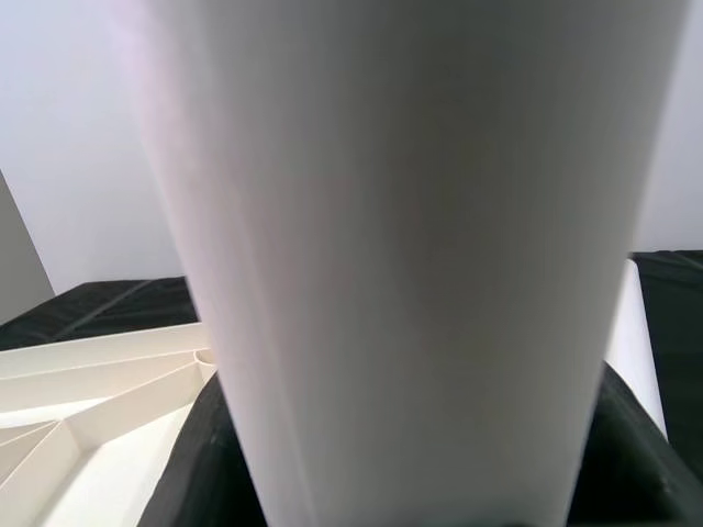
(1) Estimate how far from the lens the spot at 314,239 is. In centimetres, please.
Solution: It's 4.3cm away.
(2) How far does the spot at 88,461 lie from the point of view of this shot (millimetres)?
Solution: Approximately 300mm.
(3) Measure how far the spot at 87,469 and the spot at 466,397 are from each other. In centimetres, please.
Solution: It comes to 33.2cm.
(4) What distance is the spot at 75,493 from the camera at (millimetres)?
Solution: It's roughly 273mm from the lens.
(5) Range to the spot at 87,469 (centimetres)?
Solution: 29.3cm from the camera.
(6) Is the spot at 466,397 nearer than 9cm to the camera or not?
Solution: yes
